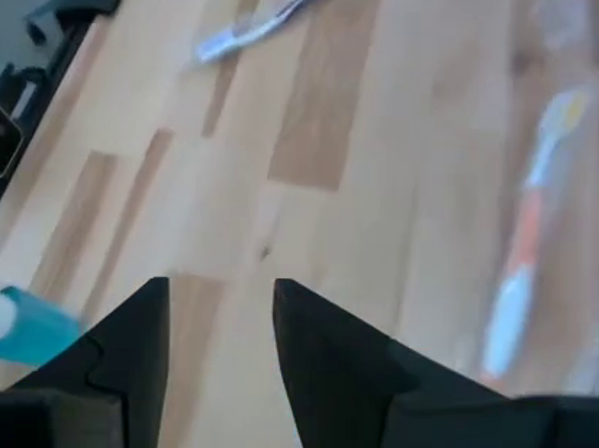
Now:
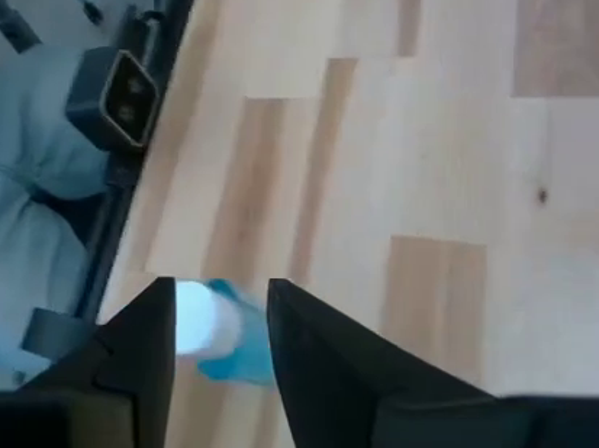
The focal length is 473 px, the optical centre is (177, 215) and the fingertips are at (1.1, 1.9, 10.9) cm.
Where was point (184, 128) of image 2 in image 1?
[40, 167]
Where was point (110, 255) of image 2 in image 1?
out of view
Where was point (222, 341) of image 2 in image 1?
out of view
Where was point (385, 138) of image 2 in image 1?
[179, 196]
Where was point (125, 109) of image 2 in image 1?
out of view
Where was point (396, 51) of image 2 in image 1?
[201, 132]
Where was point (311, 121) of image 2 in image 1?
[132, 175]
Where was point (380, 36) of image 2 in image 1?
[193, 119]
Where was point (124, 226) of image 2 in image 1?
out of view
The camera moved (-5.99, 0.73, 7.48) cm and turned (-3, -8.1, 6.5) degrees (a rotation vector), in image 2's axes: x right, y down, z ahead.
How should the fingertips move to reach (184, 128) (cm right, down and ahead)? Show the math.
Match in image 1: (40, 167)
Lens distortion: small
With the camera's turn undone = (40, 167) rotated by (3, 8.1, -6.5) degrees = (104, 155)
Parallax in x = 104 - 184 = -80 px
Pixels from centre = 104 - 177 = -73 px
Depth = (focal length · move right - pixels from centre · move ahead) / parallax = (473 · (-5.99) - (-73) · 7.48) / (-80) = (-2833.27 - (-546.04)) / (-80) = -2287.23 / (-80) = 28.6 cm
Right of the camera = (x - centre x) · depth / focal length = (184 - 177) · 28.6 / 473 = 0.4 cm
Down from the camera = (y - centre y) · depth / focal length = (128 - 215) · 28.6 / 473 = -5.3 cm
Offset = (right, down, depth) - fingertips = (0.4, -5.3, 28.6) - (1.1, 1.9, 10.9) = (-0.7, -7.2, 17.7) cm
If I closed now, would that point be between the fingertips? no
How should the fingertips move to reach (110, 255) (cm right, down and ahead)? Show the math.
Match in image 1: out of view, so can't triangulate
Depth ≈ 27.1 cm
Right of the camera = (x - centre x) · depth / focal length = (110 - 177) · 27.1 / 473 = -3.8 cm
Down from the camera = (y - centre y) · depth / focal length = (255 - 215) · 27.1 / 473 = 2.3 cm
Offset = (right, down, depth) - fingertips = (-3.8, 2.3, 27.1) - (1.1, 1.9, 10.9) = (-4.9, 0.4, 16.2) cm
If I closed now, would that point be between the fingertips? no
